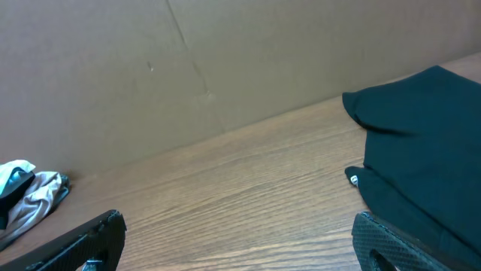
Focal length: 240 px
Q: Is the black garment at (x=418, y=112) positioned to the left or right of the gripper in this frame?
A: right
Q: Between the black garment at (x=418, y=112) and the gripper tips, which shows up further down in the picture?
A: the gripper tips
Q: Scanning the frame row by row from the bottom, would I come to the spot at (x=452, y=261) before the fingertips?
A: yes
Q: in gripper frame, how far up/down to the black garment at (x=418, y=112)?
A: 6.1 centimeters down
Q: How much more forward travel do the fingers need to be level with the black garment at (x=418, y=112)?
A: 30.8 centimeters
